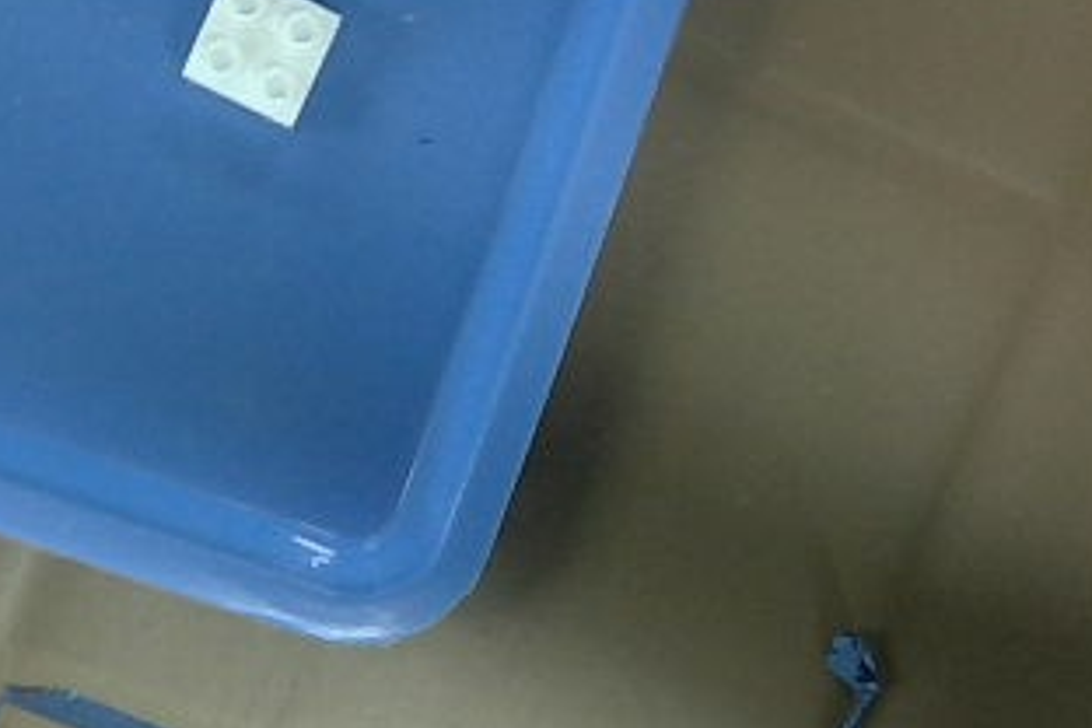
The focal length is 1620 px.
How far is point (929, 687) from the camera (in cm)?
48.6
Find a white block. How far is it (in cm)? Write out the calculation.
Location: (260, 43)
Edges: (207, 18), (316, 73)
Span in the image = √((316 - 207)² + (73 - 18)²) = 122 px
Real span ≈ 3.2 cm
Depth = focal length × real span / span in the image = 1620 × 3.2 / 122 = 42.5 cm
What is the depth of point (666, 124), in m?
0.46
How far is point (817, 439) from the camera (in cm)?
47.3
